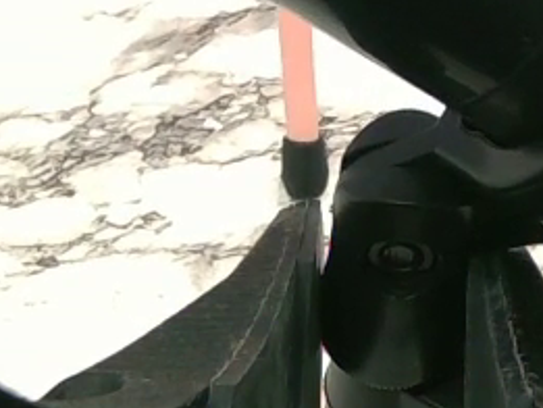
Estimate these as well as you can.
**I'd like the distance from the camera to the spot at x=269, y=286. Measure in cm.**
10.7 centimeters

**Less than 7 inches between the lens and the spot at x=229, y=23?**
no

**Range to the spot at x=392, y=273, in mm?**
111 millimeters

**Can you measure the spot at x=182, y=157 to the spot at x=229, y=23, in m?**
0.092 meters

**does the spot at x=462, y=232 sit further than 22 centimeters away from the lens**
no

